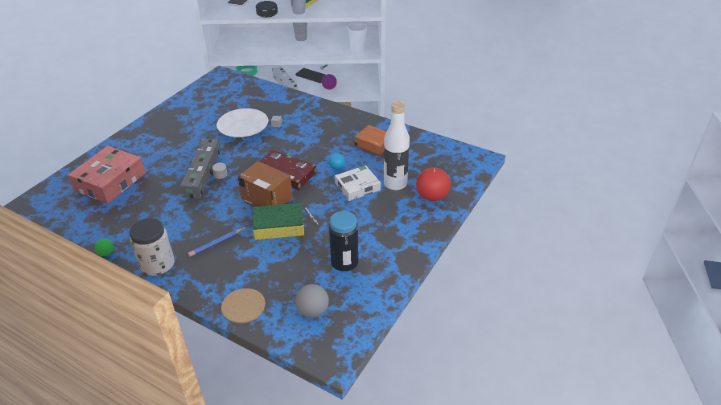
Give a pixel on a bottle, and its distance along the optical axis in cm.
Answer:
(396, 149), 147.9 cm

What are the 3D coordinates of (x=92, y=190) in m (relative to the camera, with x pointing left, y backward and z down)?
(0.654, -1.526, -0.030)

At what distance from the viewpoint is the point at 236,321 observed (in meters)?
1.251

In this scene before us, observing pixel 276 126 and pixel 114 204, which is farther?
pixel 276 126

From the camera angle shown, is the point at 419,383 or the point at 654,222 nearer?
the point at 419,383

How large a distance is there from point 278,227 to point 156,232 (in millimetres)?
266

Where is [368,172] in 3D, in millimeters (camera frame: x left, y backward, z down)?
(-21, -1573, -76)

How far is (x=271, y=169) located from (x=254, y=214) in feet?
0.424

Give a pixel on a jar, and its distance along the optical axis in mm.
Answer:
[344, 241], 1288 mm

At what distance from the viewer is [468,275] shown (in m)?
2.181

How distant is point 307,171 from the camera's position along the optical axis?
1.579 metres

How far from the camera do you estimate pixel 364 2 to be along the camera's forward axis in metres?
2.552

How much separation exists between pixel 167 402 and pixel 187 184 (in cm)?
89.1

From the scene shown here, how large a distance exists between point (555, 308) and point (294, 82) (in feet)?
4.699

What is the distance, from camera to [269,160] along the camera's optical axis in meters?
1.616

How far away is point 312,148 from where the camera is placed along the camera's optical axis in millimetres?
1696

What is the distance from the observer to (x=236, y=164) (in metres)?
1.646

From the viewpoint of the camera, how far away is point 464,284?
2150mm

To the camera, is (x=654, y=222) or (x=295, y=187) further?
(x=654, y=222)

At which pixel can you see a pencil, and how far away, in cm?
(214, 242), 141.4 cm
